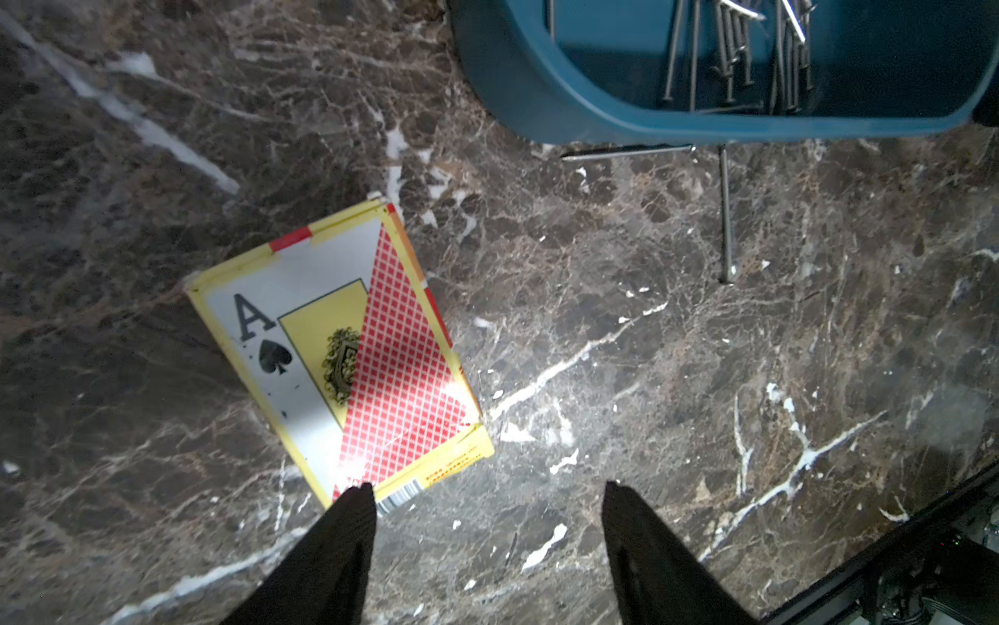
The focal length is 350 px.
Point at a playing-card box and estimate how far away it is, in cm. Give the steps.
Position in the image: (320, 315)
Edges: (285, 236), (400, 504)
Size in the image = √((400 − 285)² + (504 − 236)²) = 292 px
True size ≈ 10.0 cm
Distance = focal length × true size ÷ size in the image = 350 × 10.0 ÷ 292 = 12.0 cm
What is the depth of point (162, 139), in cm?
11.3
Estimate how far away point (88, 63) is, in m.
0.105
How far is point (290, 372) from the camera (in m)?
0.117
